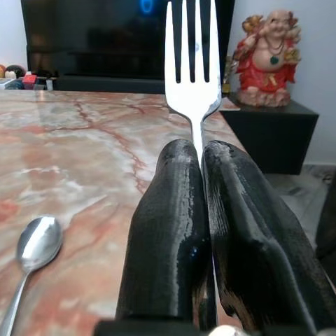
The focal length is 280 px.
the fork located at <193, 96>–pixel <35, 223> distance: 22.0 cm.
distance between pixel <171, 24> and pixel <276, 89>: 139.4 cm.
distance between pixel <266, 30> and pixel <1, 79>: 137.2 cm.
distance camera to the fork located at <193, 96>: 11.5 cm.
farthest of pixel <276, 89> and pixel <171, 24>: Pixel <276, 89>.
